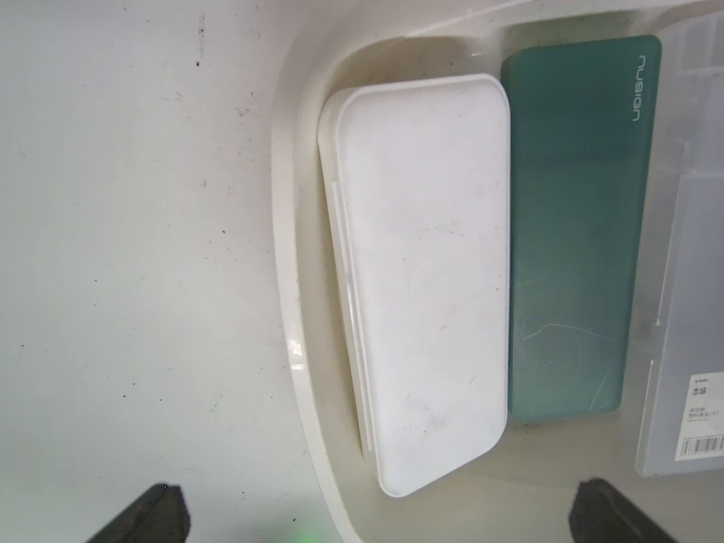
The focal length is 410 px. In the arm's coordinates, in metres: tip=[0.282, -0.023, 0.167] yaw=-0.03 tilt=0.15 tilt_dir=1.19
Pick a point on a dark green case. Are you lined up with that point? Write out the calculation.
Dark green case: pixel (583, 87)
Spot straight below the gripper: (373, 307)
Gap right in the image ≈ 0.101 m
Gap up in the image ≈ 0.091 m
Image right, in the arm's axes = (cos(yaw), sin(yaw)) = (cos(-0.03), sin(-0.03)) = (1.000, -0.030)
Image up, in the arm's axes = (-sin(yaw), cos(yaw)) = (0.030, 1.000)
Move = gap right × image right + gap up × image up = 0.101 × (1.000, -0.030) + 0.091 × (0.030, 1.000) = (0.104, 0.088) m
Goal = tip + move = (0.282, -0.023) + (0.104, 0.088) = (0.386, 0.065) m
Length of the move = √(0.104² + 0.088²) = 0.136 m
Lined up (within 0.02 m)? 0.136 ≥ 0.02, so no
